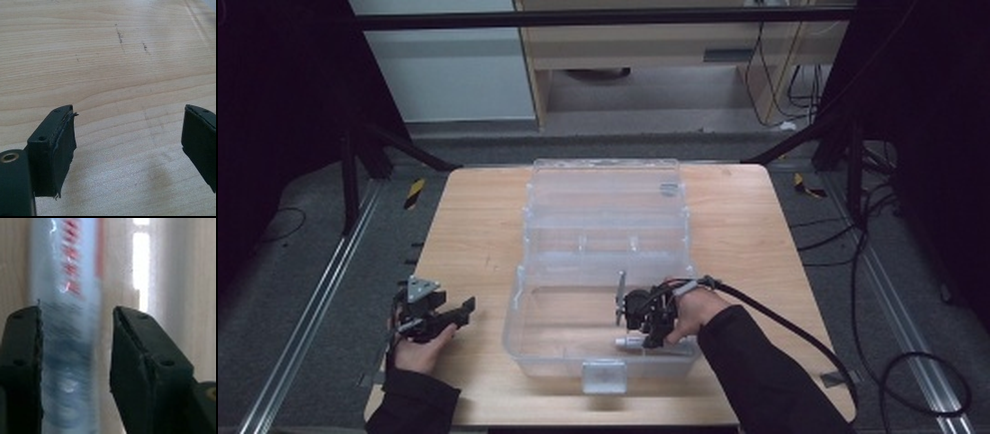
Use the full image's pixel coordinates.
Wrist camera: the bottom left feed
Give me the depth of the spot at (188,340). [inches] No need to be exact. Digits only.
5
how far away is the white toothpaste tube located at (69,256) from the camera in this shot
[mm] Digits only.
90
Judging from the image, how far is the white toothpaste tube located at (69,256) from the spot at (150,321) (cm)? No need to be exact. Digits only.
3
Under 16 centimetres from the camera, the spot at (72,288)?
Yes.
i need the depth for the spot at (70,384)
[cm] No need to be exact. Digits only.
9
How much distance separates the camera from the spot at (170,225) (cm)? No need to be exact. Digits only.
12
